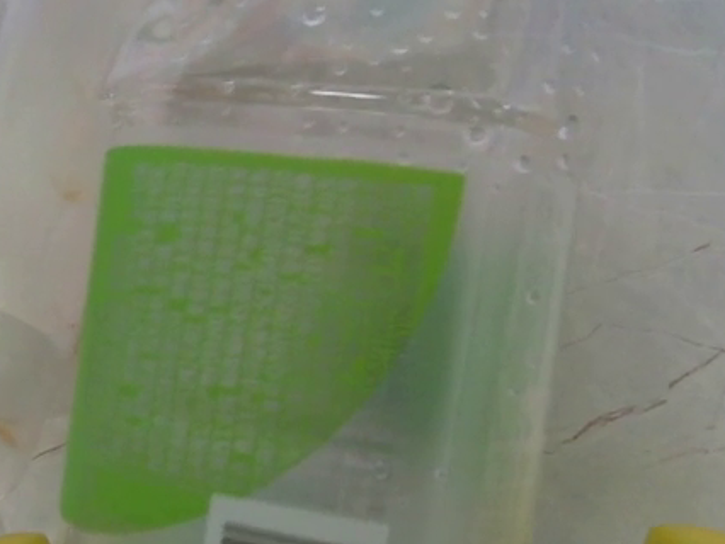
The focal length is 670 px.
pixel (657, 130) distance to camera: 11.4cm
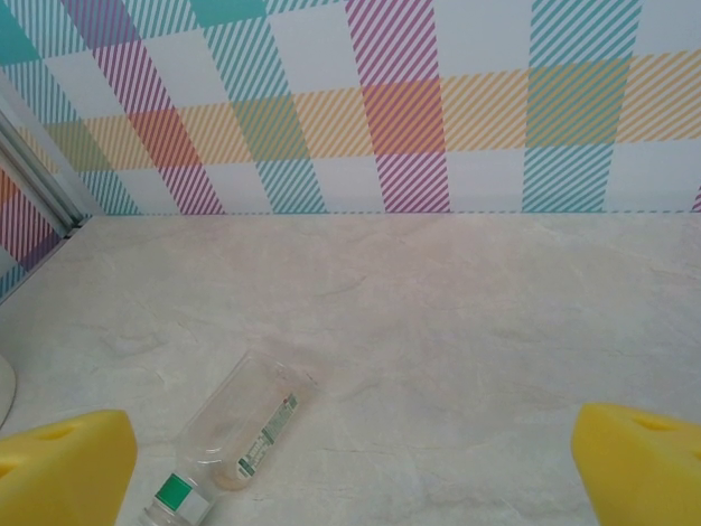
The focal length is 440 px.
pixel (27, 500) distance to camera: 6.4cm
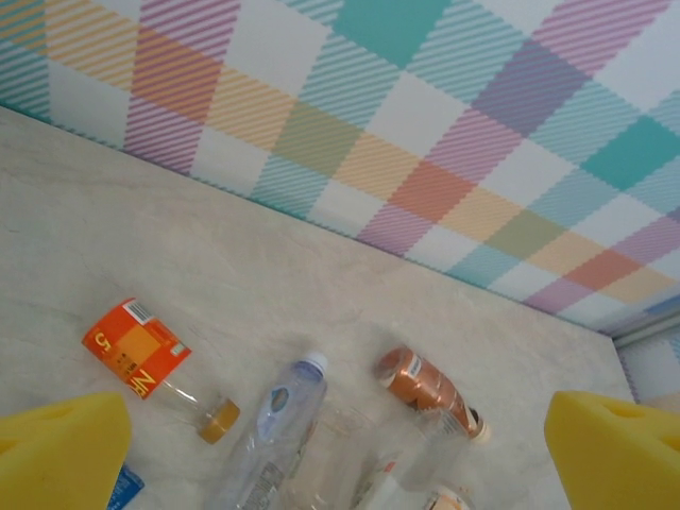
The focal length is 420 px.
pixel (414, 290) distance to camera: 63.8cm
